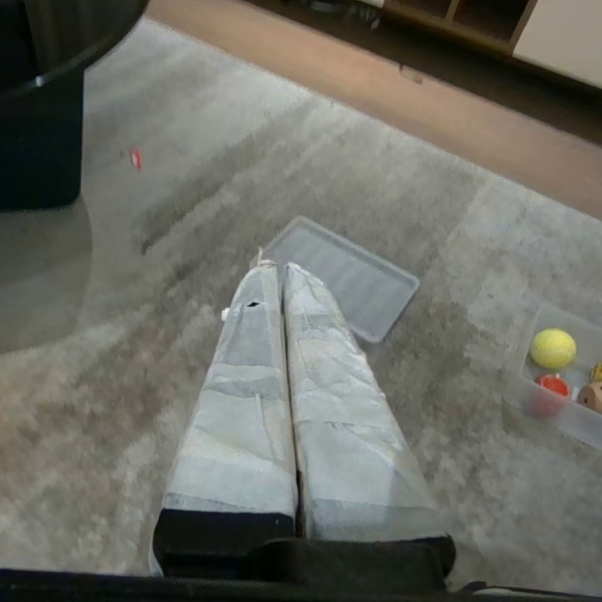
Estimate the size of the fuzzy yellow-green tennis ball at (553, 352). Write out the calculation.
Real span ≈ 6.7 cm
Endpoints: (553, 329), (553, 369)
Span in the image = 369 − 329 = 40 px
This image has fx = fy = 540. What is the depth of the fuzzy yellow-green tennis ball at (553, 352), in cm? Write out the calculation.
Depth = focal length × real span ÷ span in the image = 540 × 6.7 ÷ 40 = 90.5 cm
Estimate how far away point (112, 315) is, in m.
0.918
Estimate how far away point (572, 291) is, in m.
1.036
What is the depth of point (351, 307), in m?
0.957
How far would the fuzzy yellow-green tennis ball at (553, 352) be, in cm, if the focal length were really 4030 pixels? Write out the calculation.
Depth = focal length × real span ÷ span in the image = 4030 × 6.7 ÷ 40 = 675.0 cm
